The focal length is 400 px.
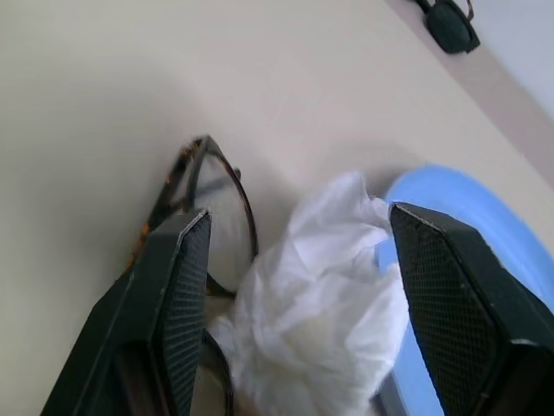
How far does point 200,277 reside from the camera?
0.290 feet

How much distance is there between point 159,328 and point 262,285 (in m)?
0.065

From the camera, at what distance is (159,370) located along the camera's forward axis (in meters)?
0.063

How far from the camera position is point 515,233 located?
0.305 metres

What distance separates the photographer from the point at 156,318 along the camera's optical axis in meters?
0.063

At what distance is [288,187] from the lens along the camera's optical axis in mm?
207

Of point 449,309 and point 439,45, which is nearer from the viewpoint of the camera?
point 449,309

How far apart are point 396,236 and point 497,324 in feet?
0.142

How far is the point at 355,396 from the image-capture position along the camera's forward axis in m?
0.111

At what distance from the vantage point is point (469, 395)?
0.222ft

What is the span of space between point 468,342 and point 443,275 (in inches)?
0.50

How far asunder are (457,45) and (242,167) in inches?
16.15

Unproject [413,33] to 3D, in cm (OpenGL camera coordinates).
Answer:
(15.8, 20.2, -46.0)

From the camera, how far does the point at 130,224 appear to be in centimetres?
14.3

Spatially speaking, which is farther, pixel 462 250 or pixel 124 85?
pixel 124 85

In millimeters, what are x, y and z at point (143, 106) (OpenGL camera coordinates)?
(-59, 45, -173)

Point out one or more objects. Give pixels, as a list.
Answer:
- crumpled white plastic wrap [317, 313]

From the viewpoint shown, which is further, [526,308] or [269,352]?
[269,352]
